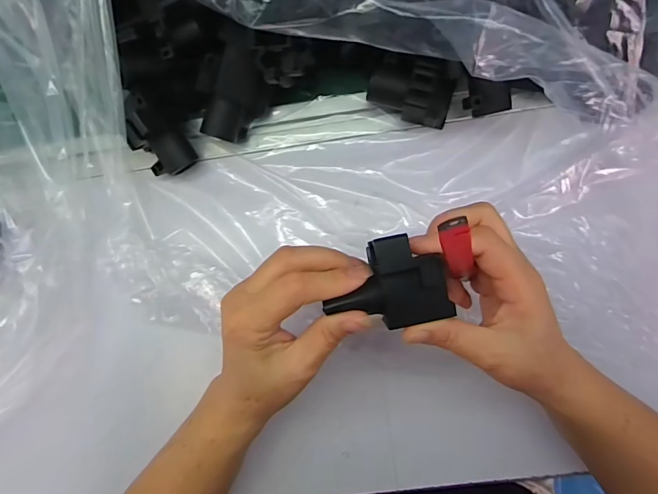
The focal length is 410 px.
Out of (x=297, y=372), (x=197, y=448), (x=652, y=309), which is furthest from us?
(x=652, y=309)

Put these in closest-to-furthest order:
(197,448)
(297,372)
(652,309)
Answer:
(297,372) → (197,448) → (652,309)

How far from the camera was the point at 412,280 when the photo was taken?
214 mm

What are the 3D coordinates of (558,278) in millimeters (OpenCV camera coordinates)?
(187, 26, 334)

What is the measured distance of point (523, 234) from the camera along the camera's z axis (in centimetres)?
34.4

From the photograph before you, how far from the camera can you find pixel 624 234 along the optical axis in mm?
324

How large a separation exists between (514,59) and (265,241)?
0.752 ft

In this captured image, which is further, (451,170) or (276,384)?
(451,170)

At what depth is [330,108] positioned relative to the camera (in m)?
0.364

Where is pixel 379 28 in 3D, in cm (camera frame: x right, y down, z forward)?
(3.3, -14.3, 26.8)

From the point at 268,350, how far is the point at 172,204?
0.195 m

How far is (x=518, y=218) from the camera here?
344 mm

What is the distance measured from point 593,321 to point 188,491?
327 millimetres

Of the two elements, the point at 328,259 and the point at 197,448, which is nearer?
the point at 328,259

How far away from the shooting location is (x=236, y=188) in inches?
14.36

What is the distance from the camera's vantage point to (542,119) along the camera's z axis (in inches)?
13.90

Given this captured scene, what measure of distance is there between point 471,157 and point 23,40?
37.1 centimetres

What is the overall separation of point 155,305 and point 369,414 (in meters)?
0.199

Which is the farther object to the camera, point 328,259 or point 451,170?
point 451,170

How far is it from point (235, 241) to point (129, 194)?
9.8cm

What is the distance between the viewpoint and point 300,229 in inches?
14.09

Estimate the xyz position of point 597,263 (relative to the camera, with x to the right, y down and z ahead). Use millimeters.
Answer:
(217, 13, 329)

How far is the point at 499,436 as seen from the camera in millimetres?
321
